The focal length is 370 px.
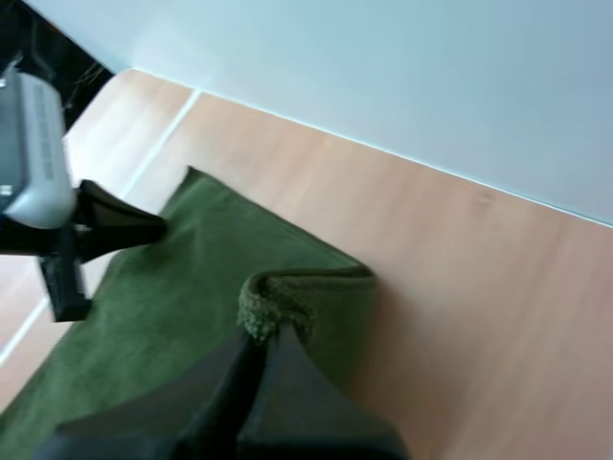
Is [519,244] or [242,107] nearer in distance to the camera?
[519,244]

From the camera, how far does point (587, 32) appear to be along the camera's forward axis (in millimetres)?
116

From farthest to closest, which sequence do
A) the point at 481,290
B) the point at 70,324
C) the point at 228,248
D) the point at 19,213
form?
the point at 70,324
the point at 228,248
the point at 19,213
the point at 481,290

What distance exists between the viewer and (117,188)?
431 millimetres

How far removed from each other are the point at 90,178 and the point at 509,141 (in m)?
0.476

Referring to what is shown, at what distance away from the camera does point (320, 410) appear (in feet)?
0.200

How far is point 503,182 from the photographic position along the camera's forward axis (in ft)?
0.751

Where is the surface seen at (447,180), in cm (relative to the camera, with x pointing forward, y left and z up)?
(24.9, -9.2, 3.5)

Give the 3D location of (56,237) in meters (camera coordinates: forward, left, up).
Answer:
(0.263, 0.182, -0.003)

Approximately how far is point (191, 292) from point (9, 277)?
319 millimetres

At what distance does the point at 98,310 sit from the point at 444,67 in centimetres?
36.2

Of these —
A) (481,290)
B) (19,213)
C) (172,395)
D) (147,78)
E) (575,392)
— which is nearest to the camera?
(172,395)

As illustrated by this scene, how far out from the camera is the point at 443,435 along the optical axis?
0.193 meters

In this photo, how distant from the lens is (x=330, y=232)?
0.274m

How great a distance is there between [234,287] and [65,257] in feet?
0.396

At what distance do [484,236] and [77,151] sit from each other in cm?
53.9

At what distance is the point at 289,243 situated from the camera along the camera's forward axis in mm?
287

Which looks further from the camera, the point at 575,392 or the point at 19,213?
the point at 19,213

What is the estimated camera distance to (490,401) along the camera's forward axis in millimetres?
190

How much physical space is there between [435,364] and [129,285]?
0.283 m

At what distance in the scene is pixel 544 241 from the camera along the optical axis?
208mm

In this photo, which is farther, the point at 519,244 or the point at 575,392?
the point at 519,244

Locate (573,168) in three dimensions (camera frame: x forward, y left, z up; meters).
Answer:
(0.178, -0.127, 0.031)
